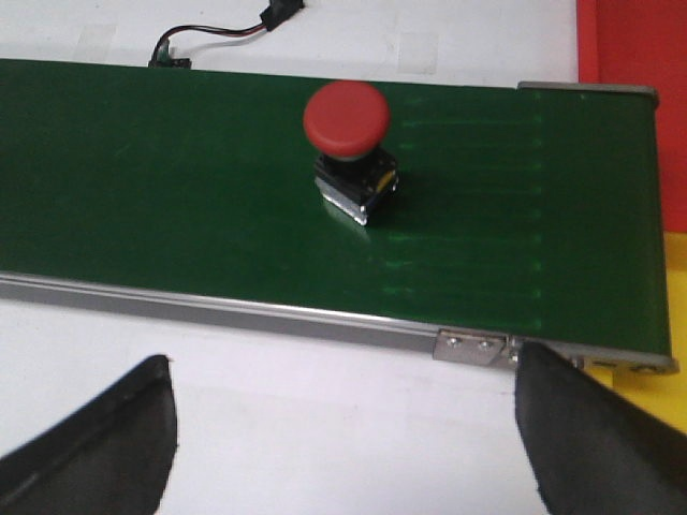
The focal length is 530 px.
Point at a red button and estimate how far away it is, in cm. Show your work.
Pixel: (347, 117)
Endpoints: (304, 119), (390, 119)
Apparent size = 390 - 304 = 86 px
True size ≈ 3.8 cm
Depth = focal length · true size / apparent size = 530 · 3.8 / 86 = 23.4 cm
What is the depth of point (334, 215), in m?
0.30
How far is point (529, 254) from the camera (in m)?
0.28
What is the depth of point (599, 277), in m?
0.27
